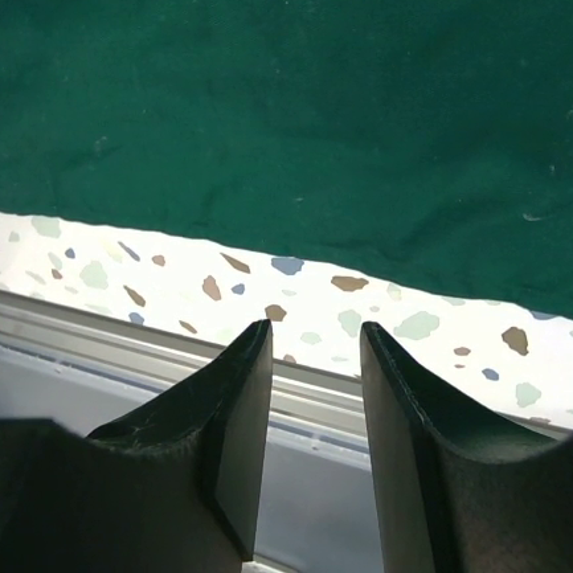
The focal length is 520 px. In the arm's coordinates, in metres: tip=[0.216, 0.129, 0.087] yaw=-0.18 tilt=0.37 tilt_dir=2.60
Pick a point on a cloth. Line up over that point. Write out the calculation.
Cloth: pixel (492, 119)
Where the gripper would land: (384, 187)
Offset right in the picture ≈ 0.034 m
Offset up in the picture ≈ 0.035 m
Picture right, in the arm's axes = (cos(yaw), sin(yaw)) = (cos(-0.18), sin(-0.18)) = (0.984, -0.179)
Picture up, in the arm's axes = (-sin(yaw), cos(yaw)) = (0.179, 0.984)
Move = offset right * picture right + offset up * picture up = 0.034 * (0.984, -0.179) + 0.035 * (0.179, 0.984) = (0.040, 0.028) m
Target = tip + move = (0.216, 0.129) + (0.040, 0.028) = (0.256, 0.157) m
Distance to move = sqrt(0.040^2 + 0.028^2) = 0.049 m
Already lined up (within 0.02 m)? 0.049 >= 0.02, so no
